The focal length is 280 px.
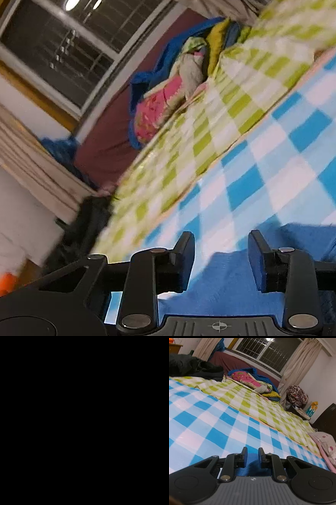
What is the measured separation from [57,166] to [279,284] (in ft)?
8.143

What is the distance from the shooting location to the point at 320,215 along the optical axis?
213 millimetres

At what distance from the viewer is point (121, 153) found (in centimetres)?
225.6

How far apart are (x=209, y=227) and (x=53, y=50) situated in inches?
98.70

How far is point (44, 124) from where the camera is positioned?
242.1cm

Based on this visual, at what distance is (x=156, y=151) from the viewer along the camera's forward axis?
1.065 metres

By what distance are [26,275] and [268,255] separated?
1.715 metres

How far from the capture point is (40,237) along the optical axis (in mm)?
2292

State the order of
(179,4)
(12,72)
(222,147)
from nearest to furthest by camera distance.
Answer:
(222,147) < (179,4) < (12,72)

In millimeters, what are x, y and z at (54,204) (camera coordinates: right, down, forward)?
(-1010, 311, 2352)

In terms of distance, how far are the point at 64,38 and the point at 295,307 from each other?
2662 mm

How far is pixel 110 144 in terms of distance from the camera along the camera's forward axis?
88.80 inches

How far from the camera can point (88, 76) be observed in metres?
2.401

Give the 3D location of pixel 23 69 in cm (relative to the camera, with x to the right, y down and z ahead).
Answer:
(-141.4, -91.3, 235.7)

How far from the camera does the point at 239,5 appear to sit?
1629mm

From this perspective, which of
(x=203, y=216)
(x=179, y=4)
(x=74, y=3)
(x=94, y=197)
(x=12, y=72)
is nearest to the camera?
(x=203, y=216)

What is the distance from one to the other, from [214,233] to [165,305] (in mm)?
109

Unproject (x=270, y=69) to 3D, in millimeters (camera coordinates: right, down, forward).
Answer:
(204, -205, 533)

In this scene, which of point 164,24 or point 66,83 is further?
point 66,83

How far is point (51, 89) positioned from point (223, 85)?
2.154 metres

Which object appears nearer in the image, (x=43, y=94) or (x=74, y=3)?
(x=74, y=3)

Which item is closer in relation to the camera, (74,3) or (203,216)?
(203,216)

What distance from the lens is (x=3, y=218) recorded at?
2138 mm
